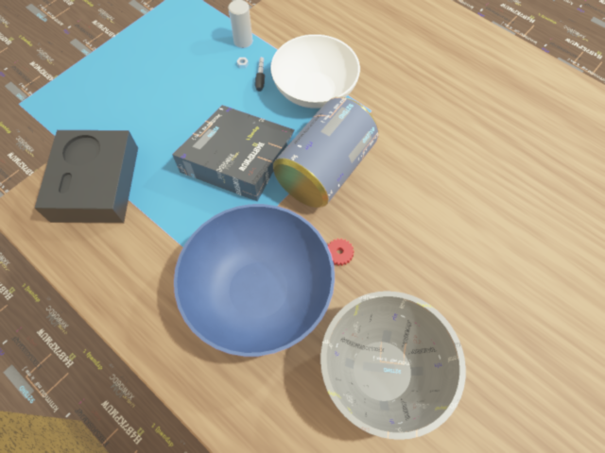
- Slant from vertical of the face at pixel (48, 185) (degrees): 90 degrees
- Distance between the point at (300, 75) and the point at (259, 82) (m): 0.056 meters
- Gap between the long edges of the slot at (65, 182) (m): 0.011 meters
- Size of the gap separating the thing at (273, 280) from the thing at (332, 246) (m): 0.023 meters
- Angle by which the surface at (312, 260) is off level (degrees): 51 degrees
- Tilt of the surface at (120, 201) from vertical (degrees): 0 degrees
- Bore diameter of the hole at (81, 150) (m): 0.042 meters
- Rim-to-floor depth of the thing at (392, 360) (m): 0.059 meters
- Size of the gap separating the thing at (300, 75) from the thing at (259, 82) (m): 0.022 meters
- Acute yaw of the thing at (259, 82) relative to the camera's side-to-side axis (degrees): 89 degrees
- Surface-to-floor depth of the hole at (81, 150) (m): 0.005 meters
